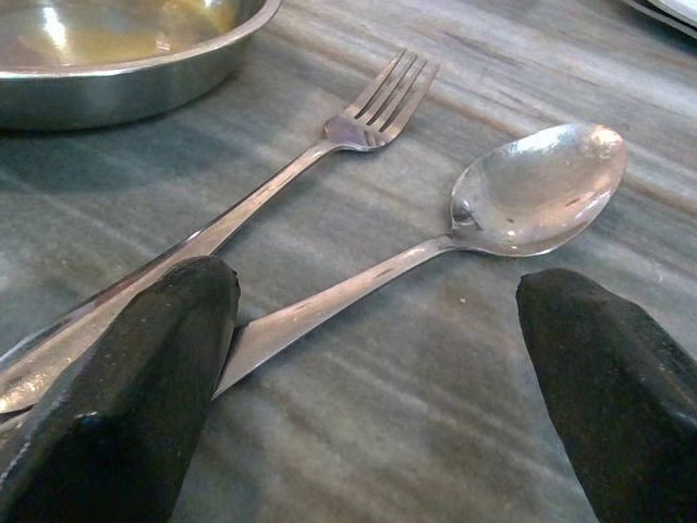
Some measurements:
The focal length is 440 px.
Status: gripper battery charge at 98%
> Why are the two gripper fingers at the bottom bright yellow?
They aren't yellow; they're black.
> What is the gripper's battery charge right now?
The gripper's battery charge is 98%.
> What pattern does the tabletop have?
The tabletop has streaky, grain-like bands running across it.
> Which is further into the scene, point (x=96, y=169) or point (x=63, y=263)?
Point (x=96, y=169)
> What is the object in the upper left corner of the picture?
It is a shallow, round metal pan or dish.
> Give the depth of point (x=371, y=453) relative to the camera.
0.086 m
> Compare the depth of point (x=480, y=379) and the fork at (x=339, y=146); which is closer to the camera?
Point (x=480, y=379)
